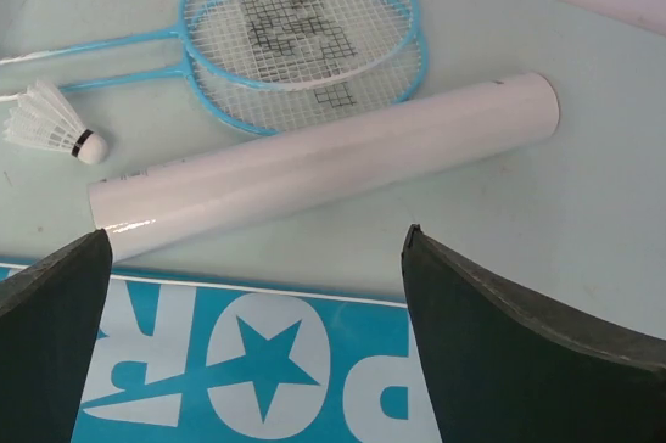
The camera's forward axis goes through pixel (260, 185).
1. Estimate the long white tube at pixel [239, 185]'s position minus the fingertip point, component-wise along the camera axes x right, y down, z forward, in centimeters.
(-1.4, -1.7, 25.3)
